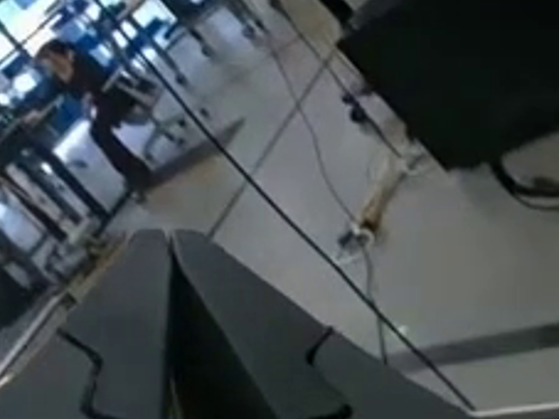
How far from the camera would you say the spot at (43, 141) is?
451.7 centimetres.
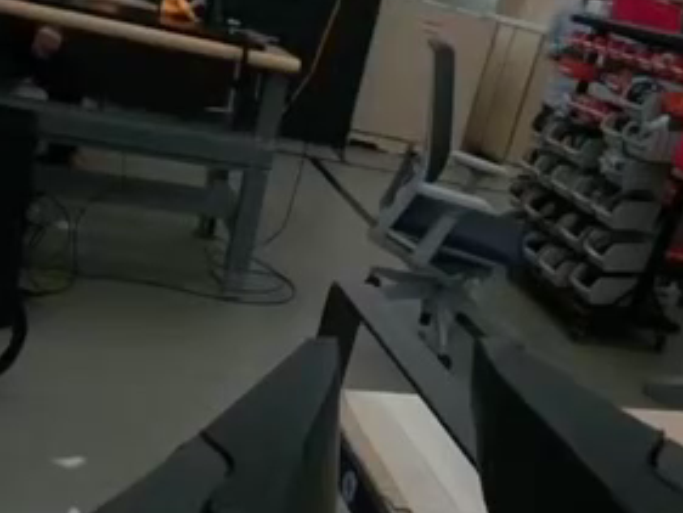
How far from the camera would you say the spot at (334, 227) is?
376.3 centimetres.
